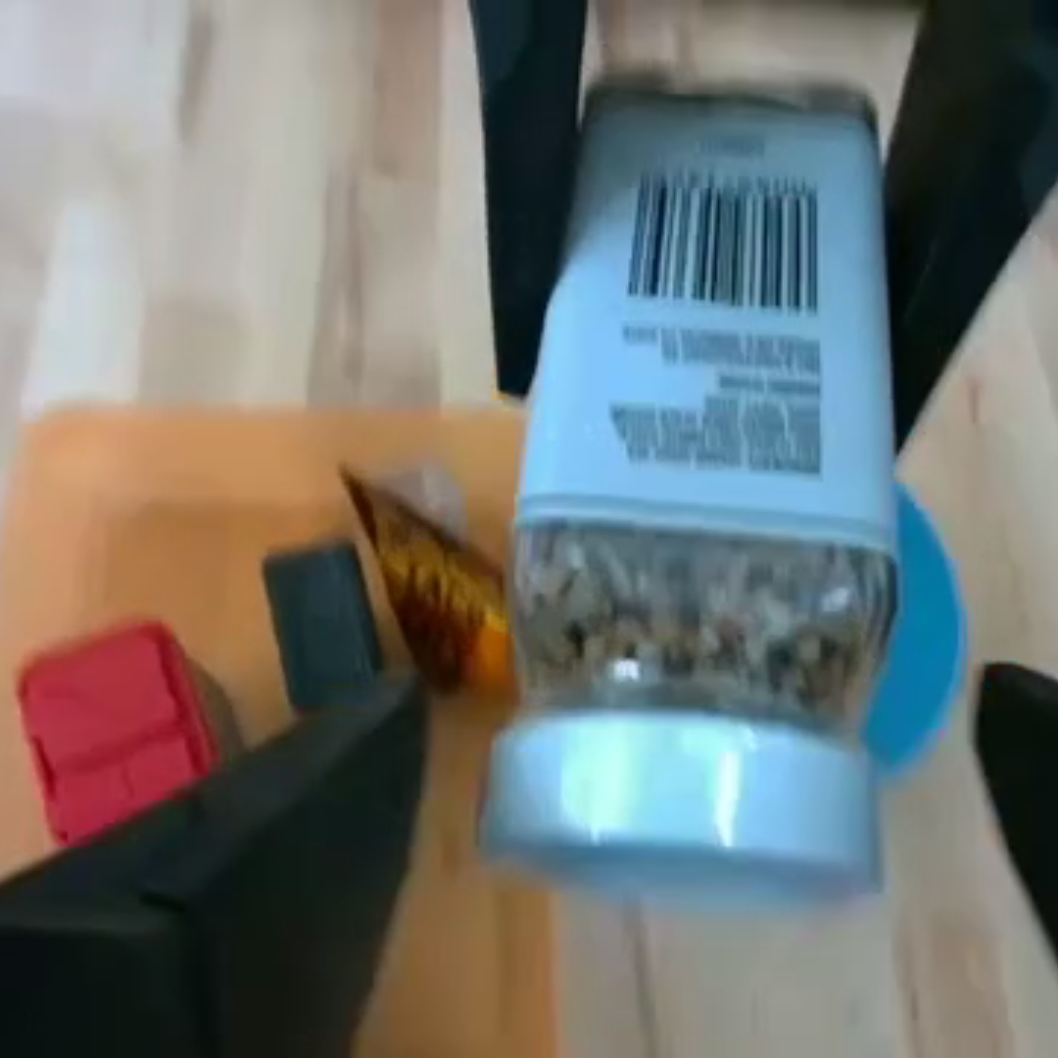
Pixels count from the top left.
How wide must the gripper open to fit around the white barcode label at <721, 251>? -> approximately 2.3 centimeters
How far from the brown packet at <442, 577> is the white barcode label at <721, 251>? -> approximately 23.1 centimeters
